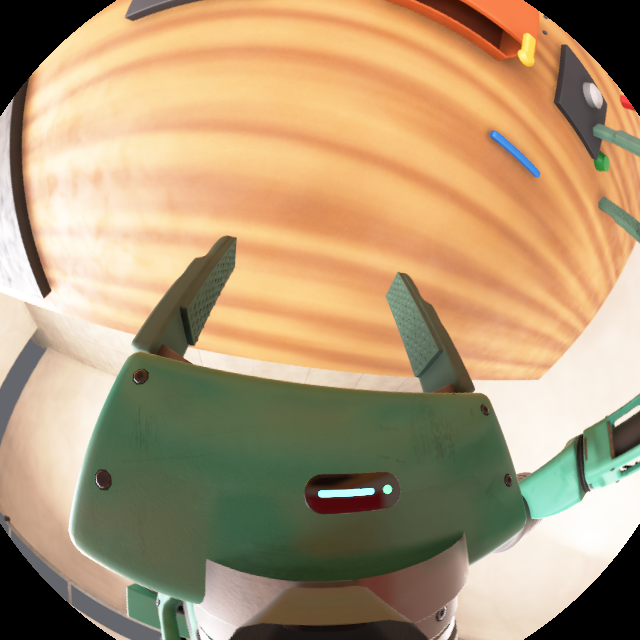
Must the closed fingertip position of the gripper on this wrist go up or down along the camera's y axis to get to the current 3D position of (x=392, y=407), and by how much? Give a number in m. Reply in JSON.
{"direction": "down", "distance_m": 0.054}

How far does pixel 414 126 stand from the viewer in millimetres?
109

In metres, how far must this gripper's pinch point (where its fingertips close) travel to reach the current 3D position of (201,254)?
0.11

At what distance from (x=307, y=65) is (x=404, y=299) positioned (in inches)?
6.68

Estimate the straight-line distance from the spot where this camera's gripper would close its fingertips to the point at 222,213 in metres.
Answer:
0.09

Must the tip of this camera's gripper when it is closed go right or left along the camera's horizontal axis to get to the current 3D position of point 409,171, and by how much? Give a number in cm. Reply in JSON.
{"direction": "right", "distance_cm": 6.7}

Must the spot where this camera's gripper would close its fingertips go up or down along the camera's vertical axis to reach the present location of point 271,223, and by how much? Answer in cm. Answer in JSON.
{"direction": "up", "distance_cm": 4.0}

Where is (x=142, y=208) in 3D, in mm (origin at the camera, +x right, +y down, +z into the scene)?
(-152, -95, 137)

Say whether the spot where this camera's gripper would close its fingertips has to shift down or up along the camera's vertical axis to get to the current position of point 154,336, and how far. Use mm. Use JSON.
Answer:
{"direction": "down", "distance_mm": 39}

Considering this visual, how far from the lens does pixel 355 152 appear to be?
12.5 cm

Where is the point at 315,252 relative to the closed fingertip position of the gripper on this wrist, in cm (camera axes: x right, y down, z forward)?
(-0.2, -2.1, 3.6)

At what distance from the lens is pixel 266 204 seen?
0.15 metres

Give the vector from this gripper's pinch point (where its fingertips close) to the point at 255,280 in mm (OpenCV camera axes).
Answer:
(-55, -1, 51)

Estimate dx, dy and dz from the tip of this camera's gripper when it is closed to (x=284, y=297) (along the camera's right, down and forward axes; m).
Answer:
(-0.031, 0.013, 0.065)

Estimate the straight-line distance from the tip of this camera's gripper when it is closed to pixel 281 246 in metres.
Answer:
0.05

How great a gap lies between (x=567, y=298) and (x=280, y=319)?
17.11 inches

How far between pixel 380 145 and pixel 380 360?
23.0 cm

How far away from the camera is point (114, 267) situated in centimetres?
17.0

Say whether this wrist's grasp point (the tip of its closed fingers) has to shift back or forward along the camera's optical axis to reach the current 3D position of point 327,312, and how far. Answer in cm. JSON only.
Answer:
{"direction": "forward", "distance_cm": 7.8}

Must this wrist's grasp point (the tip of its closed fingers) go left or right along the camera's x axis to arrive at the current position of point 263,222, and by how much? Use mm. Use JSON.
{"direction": "left", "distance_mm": 41}
